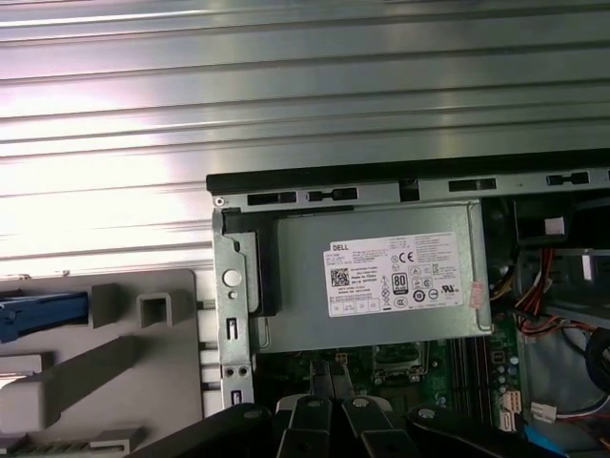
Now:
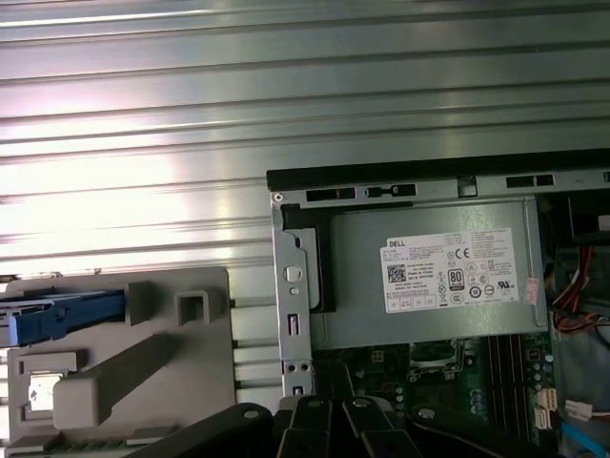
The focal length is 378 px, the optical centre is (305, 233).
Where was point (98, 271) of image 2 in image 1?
[67, 273]
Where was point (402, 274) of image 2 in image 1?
[345, 278]
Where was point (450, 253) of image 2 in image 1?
[394, 257]
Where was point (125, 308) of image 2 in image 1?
[88, 310]
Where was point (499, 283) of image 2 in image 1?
[444, 287]
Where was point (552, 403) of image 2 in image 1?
[516, 405]
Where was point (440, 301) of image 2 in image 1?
[384, 304]
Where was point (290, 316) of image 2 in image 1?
[229, 320]
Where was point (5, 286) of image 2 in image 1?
out of view
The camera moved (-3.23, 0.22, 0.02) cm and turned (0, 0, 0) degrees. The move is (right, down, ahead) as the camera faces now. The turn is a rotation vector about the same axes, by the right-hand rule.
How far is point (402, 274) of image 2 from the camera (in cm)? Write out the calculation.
Same point in image 1: (345, 278)
Lens distortion: small
Corrected for the turn = (345, 278) rotated by (0, 0, 0) degrees = (345, 278)
Parallax in x = 345 − 402 = -57 px
Pixels from centre = 345 − 305 = 40 px
Depth = (focal length × move right − pixels from centre × move ahead) / parallax = (378 × (-3.23) − 40 × 0.02) / (-57) = (-1220.94 − 0.8) / (-57) = -1221.74 / (-57) = 21.4 cm
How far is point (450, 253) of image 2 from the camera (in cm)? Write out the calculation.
Same point in image 1: (394, 257)
Lens distortion: small
Corrected for the turn = (394, 257) rotated by (0, 0, 0) degrees = (394, 257)
Parallax in x = 394 − 450 = -56 px
Pixels from centre = 394 − 305 = 89 px
Depth = (focal length × move right − pixels from centre × move ahead) / parallax = (378 × (-3.23) − 89 × 0.02) / (-56) = (-1220.94 − 1.78) / (-56) = -1222.72 / (-56) = 21.8 cm
